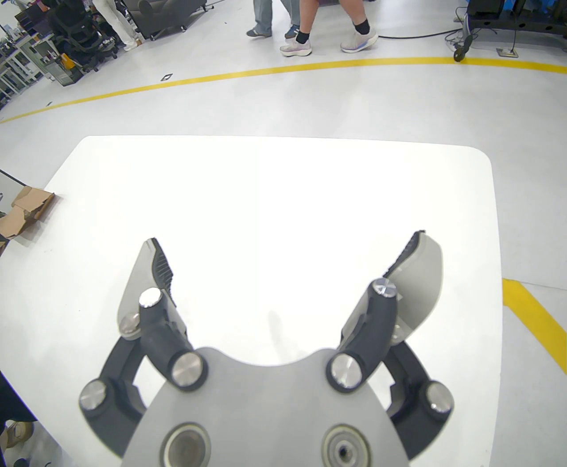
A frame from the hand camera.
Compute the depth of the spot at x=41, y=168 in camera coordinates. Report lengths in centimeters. Seen from the camera, the spot at x=41, y=168 lies at a depth of 188.9 cm.
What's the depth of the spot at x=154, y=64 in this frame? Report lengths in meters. The spot at x=154, y=64 appears at a camera distance of 2.370 m.
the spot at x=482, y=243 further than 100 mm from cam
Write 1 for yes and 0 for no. 1
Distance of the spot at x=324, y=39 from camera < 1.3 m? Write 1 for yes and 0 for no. 0
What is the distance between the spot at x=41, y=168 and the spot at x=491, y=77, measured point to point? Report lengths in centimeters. Going straight from the spot at x=41, y=168 to the spot at x=491, y=77 covers 366.6 cm.
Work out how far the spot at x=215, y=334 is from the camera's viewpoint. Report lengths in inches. The spot at x=215, y=334 is at a depth of 10.9 in.
